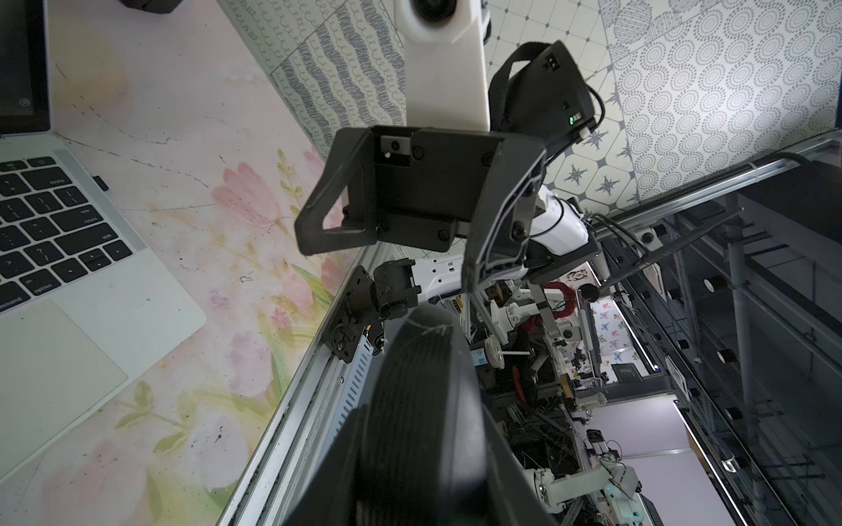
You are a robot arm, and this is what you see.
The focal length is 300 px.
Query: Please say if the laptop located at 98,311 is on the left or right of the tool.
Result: Left, judging by the image.
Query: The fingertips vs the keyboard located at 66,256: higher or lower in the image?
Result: In the image, the fingertips appear lower than the keyboard located at 66,256.
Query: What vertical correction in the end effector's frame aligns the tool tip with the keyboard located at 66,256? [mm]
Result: Go 28 mm down.
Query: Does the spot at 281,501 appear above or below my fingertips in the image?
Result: In the image, the spot at 281,501 is below the fingertips.
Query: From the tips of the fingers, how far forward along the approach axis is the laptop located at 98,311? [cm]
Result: Still 15.0 cm.
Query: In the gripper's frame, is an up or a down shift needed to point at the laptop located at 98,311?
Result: Move the gripper down.
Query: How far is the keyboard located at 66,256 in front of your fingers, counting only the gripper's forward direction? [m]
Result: Roughly 0.166 m.
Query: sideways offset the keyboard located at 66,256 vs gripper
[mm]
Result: Around 303 mm to the left.
